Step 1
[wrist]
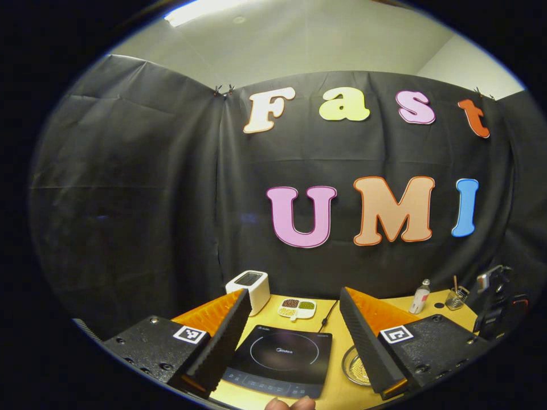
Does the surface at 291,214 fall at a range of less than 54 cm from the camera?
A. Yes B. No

B.

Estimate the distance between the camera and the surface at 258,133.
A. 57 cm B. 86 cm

B.

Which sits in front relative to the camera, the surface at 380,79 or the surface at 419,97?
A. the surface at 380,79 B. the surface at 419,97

B.

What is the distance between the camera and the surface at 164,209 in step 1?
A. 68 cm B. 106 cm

A.

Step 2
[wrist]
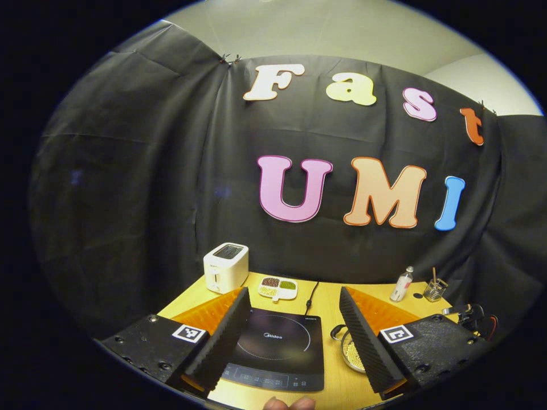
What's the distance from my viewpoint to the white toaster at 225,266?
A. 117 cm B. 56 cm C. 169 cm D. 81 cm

B.

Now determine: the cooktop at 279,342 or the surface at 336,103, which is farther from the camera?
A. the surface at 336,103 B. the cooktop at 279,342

A.

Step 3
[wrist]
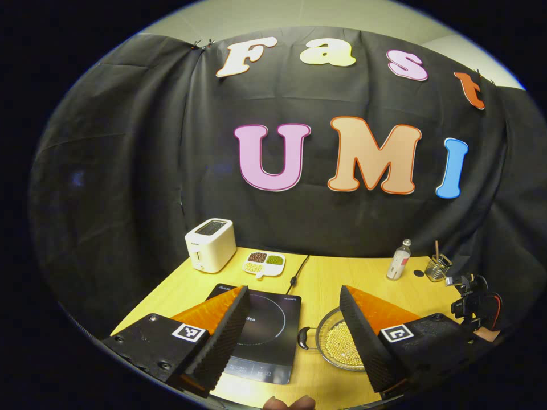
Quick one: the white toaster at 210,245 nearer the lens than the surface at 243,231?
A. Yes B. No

A.

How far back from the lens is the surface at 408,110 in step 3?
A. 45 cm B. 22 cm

A.

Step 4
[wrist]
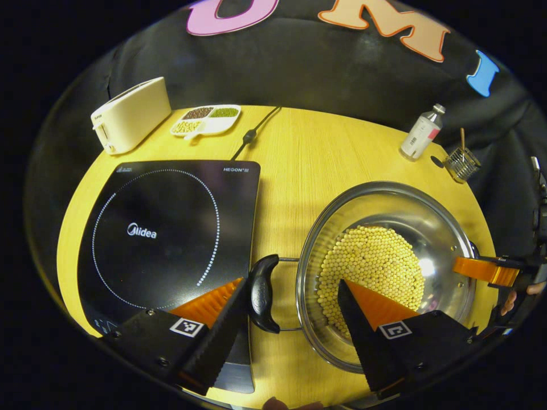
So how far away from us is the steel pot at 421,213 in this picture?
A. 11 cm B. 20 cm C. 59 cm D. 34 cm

B.

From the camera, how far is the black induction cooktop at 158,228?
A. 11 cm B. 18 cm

B.

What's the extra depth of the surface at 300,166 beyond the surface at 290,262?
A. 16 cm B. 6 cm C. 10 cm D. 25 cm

C.

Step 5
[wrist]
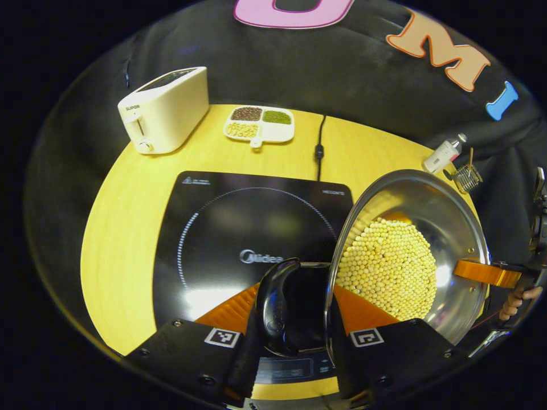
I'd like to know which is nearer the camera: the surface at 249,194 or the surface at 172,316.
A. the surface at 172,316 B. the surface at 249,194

A.

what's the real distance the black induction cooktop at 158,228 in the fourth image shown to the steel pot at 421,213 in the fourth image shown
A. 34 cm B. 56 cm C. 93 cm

A.

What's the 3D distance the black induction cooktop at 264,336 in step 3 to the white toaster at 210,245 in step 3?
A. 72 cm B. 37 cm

B.

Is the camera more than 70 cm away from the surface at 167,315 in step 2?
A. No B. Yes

A.

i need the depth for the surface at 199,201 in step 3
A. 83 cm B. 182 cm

A.

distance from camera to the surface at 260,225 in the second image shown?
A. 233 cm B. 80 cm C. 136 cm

B.

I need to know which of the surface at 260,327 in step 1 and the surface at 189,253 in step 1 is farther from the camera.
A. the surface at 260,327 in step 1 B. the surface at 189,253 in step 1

B.

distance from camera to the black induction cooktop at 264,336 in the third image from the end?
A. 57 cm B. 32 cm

B.

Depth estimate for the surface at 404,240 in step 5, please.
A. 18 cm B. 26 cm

A.

